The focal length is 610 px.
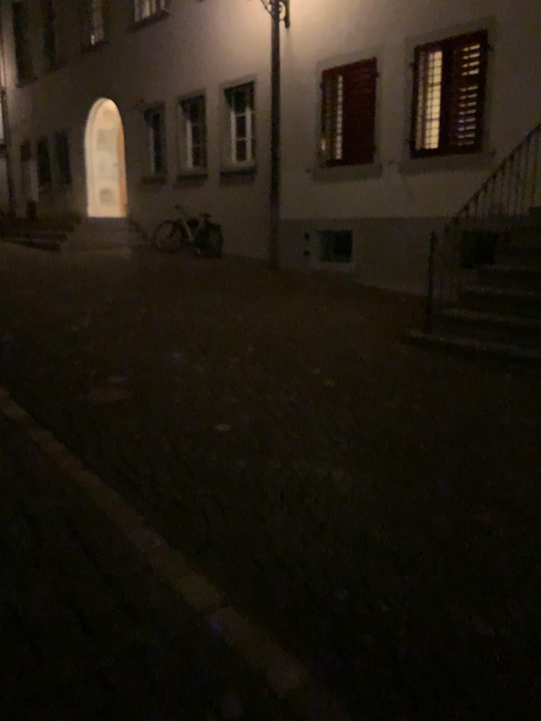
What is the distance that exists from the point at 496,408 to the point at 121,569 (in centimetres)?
295

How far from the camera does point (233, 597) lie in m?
2.25

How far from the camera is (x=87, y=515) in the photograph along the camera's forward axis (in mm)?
2725

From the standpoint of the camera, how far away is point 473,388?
471 centimetres

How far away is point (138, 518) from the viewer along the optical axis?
8.96 feet

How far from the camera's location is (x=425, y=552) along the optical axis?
8.49 feet

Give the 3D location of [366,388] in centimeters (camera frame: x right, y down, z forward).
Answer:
(74, 28, 463)

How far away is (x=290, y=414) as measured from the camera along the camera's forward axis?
4.03 meters

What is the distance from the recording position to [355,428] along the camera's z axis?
386 centimetres

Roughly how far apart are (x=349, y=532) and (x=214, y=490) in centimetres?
72

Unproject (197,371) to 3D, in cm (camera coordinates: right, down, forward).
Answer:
(-58, 15, 486)

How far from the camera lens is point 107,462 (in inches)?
128

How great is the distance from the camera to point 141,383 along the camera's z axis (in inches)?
179

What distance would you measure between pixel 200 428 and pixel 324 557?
4.74 feet

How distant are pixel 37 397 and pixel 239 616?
260cm

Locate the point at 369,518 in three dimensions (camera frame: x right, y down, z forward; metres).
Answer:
(0.46, 0.77, 2.83)
